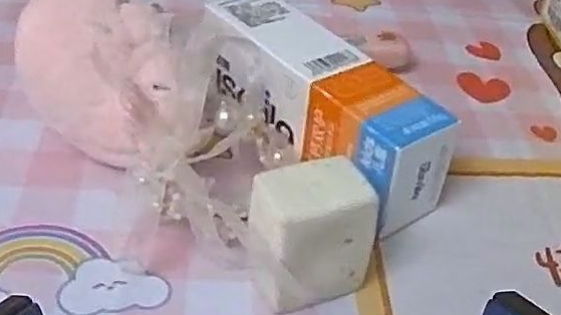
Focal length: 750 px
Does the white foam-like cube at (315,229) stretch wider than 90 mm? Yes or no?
No.
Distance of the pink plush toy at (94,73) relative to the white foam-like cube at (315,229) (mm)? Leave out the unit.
123
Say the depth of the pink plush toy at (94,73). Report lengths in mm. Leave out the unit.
324
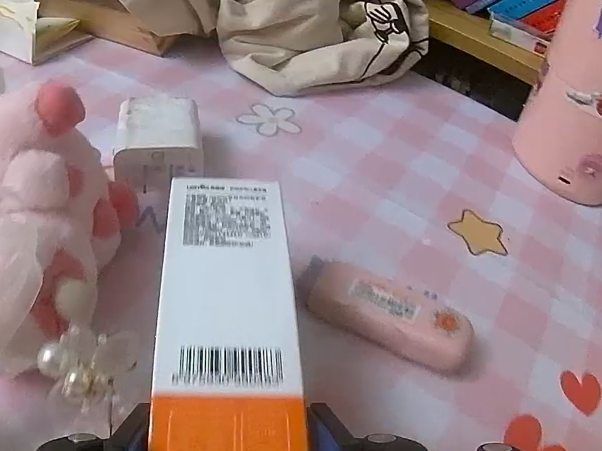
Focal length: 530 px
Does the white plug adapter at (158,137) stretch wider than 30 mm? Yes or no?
Yes.
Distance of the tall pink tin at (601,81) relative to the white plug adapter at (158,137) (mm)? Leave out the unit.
255
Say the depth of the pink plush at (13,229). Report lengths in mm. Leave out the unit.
160
